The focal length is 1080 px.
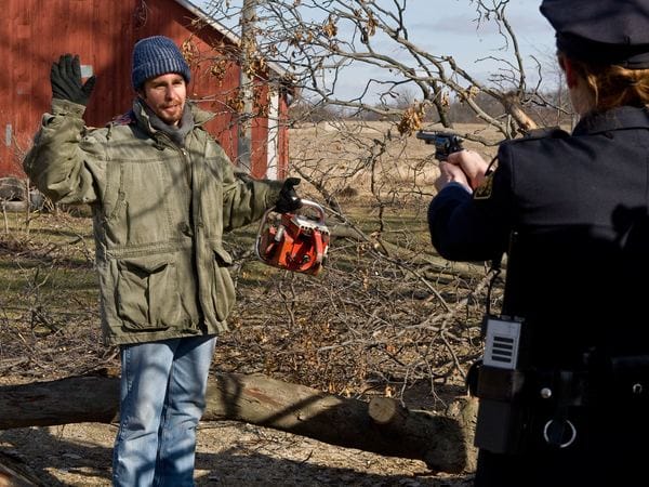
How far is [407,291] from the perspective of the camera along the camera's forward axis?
6.78m

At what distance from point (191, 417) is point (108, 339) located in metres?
0.46

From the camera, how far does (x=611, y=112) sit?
2209mm

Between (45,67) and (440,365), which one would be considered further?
(45,67)

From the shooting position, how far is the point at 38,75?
18.7 meters

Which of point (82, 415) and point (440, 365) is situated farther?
point (440, 365)

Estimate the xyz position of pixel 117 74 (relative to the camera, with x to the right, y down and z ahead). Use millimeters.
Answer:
(-3509, -2868, 18297)

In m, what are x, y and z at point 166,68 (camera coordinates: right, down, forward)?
(-0.57, -0.63, 3.87)

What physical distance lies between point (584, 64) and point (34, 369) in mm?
4764

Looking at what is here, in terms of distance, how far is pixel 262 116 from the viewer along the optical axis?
6203mm

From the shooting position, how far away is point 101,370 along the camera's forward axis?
5500 mm

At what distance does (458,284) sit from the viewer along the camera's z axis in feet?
21.6

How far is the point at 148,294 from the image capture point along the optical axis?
380cm

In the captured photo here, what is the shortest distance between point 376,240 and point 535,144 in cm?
411

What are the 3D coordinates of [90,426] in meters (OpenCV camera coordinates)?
(-1.21, 0.95, 5.60)

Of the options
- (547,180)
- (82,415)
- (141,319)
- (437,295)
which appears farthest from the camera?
(437,295)

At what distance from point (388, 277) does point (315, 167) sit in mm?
770

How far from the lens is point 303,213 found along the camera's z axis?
487 centimetres

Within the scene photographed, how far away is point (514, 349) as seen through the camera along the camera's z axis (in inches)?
87.2

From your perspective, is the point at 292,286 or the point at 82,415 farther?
the point at 292,286

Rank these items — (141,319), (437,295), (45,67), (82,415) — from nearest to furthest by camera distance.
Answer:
(141,319) → (82,415) → (437,295) → (45,67)

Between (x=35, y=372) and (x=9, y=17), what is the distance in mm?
13910

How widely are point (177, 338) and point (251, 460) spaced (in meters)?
1.53
